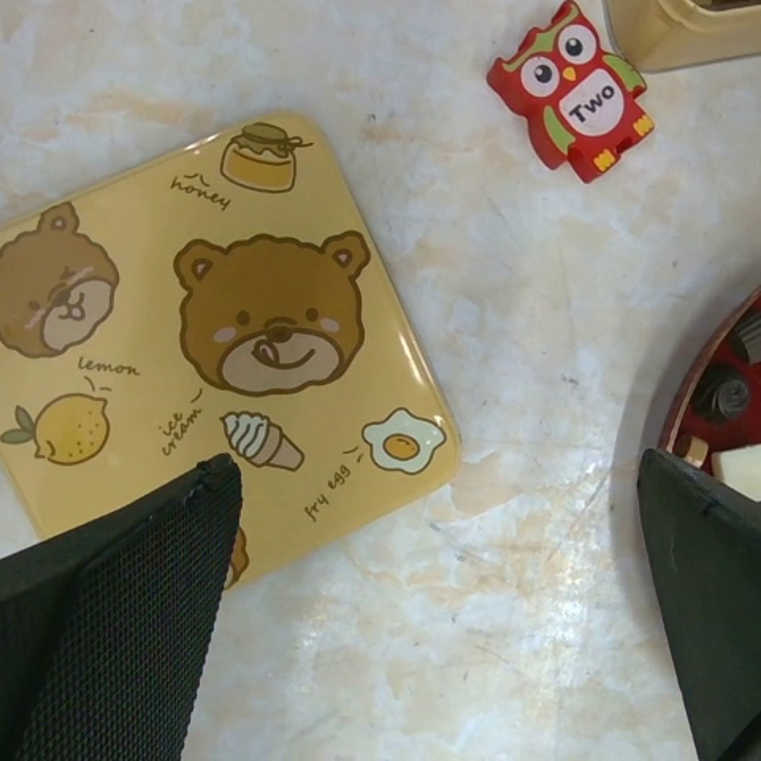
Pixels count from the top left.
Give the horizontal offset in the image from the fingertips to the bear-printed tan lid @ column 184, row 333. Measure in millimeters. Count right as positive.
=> -109
